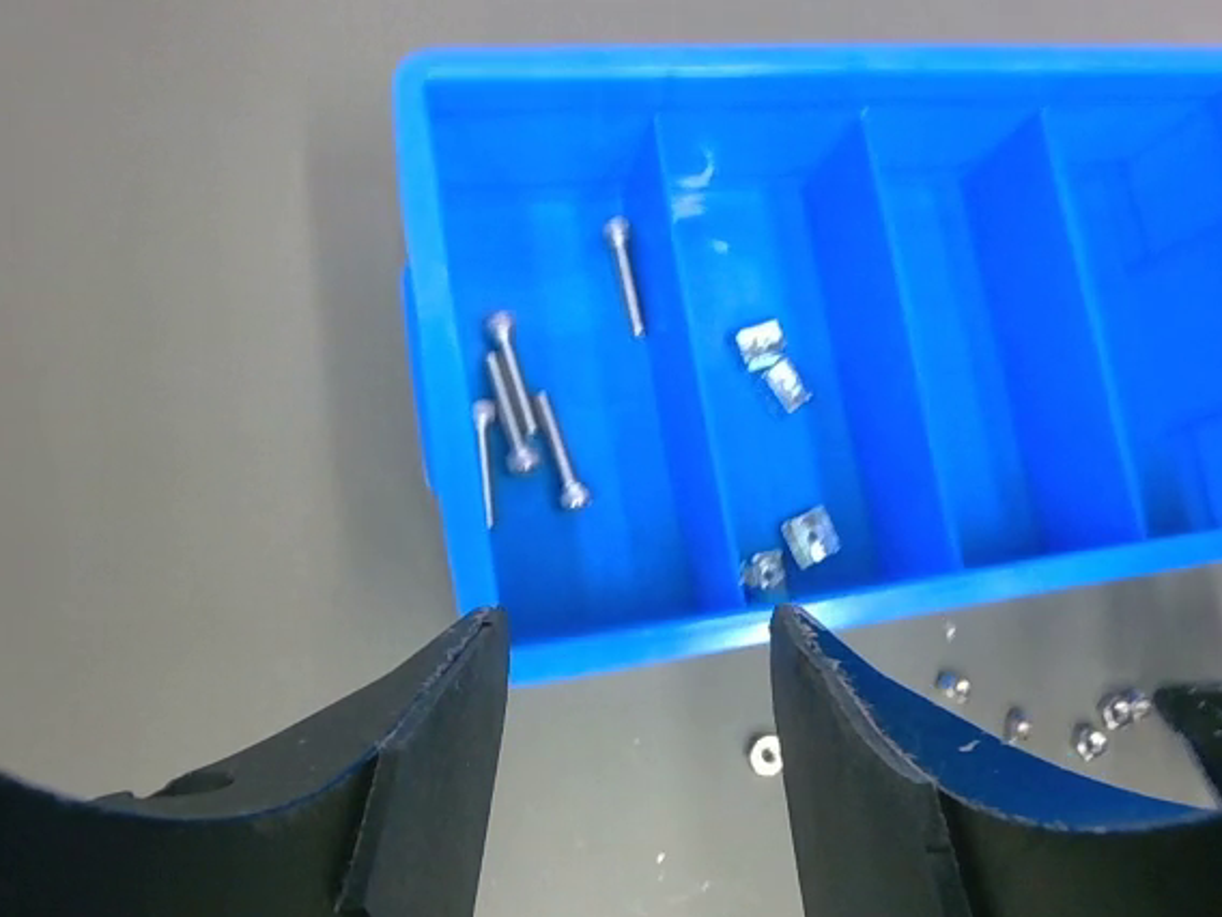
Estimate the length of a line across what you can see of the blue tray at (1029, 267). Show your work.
Real size ≈ 20.2 cm
Opposite edges: (844, 49), (876, 618)
Size in pixels = √((876 − 844)² + (618 − 49)²) = 570 px
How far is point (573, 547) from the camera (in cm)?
33.0
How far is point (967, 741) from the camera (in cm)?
8.6
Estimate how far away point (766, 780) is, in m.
0.34
